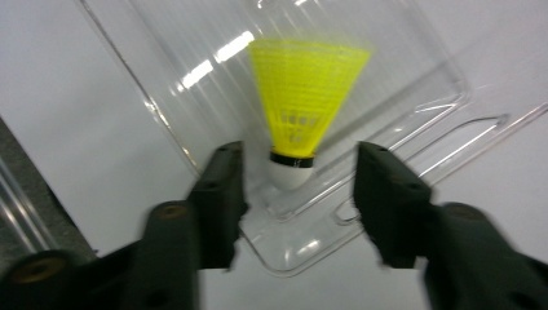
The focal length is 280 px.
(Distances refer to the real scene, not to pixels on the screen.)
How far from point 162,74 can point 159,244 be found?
0.151 meters

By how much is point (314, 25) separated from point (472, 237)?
157 millimetres

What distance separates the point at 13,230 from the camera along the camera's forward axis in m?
0.817

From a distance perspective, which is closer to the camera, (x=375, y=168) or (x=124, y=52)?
(x=375, y=168)

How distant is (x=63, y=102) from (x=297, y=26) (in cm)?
16.3

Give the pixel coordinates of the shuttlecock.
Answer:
[304, 83]

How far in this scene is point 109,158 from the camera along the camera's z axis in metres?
0.188

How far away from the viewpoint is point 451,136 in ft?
0.591

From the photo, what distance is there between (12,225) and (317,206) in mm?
1029

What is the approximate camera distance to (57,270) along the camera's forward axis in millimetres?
56

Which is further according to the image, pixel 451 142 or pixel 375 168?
pixel 451 142

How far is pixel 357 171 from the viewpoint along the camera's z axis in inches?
4.20

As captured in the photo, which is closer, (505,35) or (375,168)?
(375,168)

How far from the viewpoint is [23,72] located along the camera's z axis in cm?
18.6

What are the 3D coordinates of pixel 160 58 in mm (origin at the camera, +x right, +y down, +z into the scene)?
(-74, -63, 183)

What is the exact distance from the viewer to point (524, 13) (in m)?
0.176

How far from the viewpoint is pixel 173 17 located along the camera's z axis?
18.1 cm

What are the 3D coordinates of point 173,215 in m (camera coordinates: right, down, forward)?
(-0.025, 0.015, 0.071)
